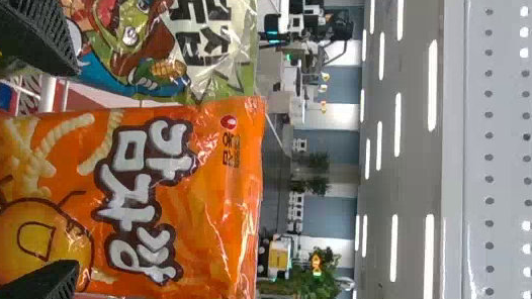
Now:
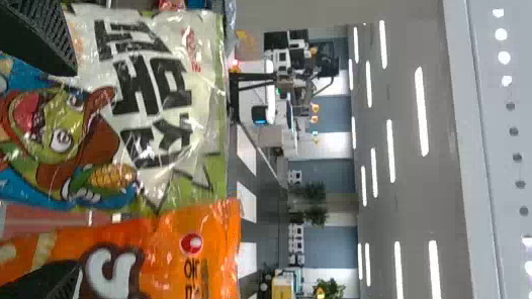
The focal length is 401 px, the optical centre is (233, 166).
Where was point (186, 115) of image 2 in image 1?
[226, 27]
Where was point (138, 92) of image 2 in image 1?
[190, 3]
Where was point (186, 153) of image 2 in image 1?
[224, 58]
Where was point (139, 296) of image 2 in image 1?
[189, 153]
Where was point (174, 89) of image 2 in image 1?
[218, 4]
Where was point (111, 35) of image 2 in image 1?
out of view
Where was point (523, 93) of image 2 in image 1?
[500, 22]
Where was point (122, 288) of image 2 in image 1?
[177, 146]
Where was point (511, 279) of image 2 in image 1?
[472, 165]
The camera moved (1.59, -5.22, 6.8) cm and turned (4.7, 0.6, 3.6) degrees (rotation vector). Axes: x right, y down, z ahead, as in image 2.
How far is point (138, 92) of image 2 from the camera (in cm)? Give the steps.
Match in image 1: (190, 3)
Lens distortion: small
Corrected for the turn = (190, 3) rotated by (-4.7, -0.6, -3.6) degrees = (178, 43)
Shift in y = 43 − 92 = -49 px
Pixels from centre = 43 − 166 = -123 px
Depth = (focal length × move down − pixels from centre × move ahead) ÷ shift = (401 × (-5.22) − (-123) × 6.8) ÷ (-49) = (-2093.22 − (-836.4)) ÷ (-49) = -1256.82 ÷ (-49) = 25.6 cm
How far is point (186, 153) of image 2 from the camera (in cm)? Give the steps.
Match in image 1: (224, 58)
Lens distortion: small
Corrected for the turn = (224, 58) rotated by (-4.7, -0.6, -3.6) degrees = (214, 93)
Shift in y = 93 − 153 = -60 px
Pixels from centre = 93 − 166 = -73 px
Depth = (focal length × move down − pixels from centre × move ahead) ÷ shift = (401 × (-5.22) − (-73) × 6.8) ÷ (-60) = (-2093.22 − (-496.4)) ÷ (-60) = -1596.82 ÷ (-60) = 26.6 cm
